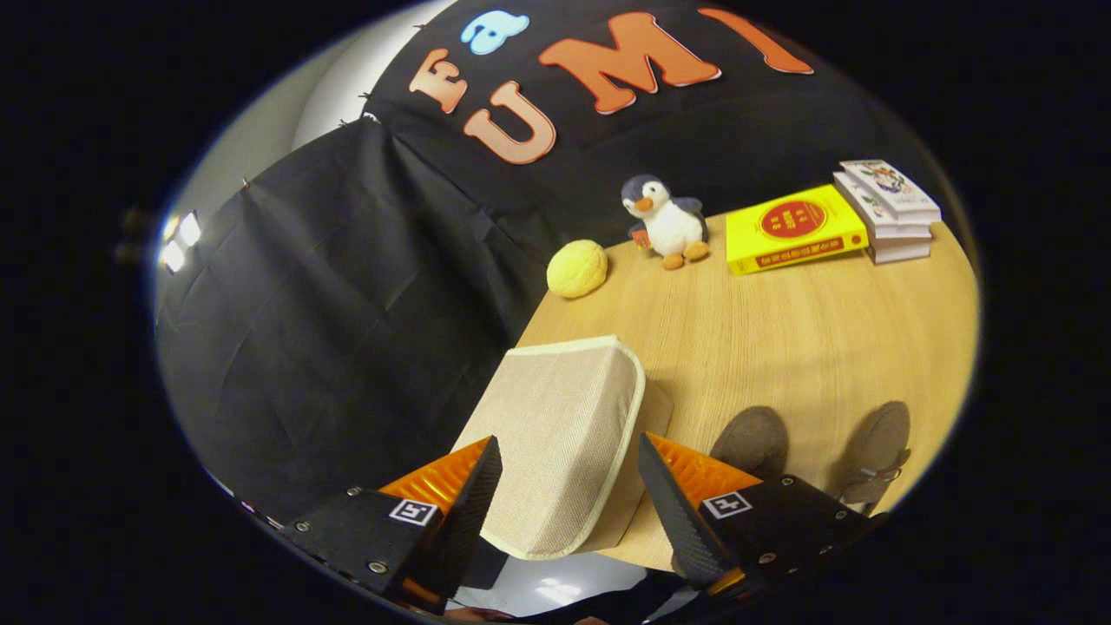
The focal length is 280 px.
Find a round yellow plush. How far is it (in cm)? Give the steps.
Location: (576, 267)
Opposite edges: (547, 283), (605, 254)
Apparent size = √((605 − 547)² + (283 − 254)²) = 65 px
Physical size ≈ 16.4 cm
Depth = focal length × physical size / apparent size = 280 × 16.4 / 65 = 70.6 cm
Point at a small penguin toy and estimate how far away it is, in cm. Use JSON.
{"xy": [669, 231], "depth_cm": 52.5}
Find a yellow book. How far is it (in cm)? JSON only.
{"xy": [785, 224], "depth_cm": 34.9}
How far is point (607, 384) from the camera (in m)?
0.239
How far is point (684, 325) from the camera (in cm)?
44.2
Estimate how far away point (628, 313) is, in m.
0.559
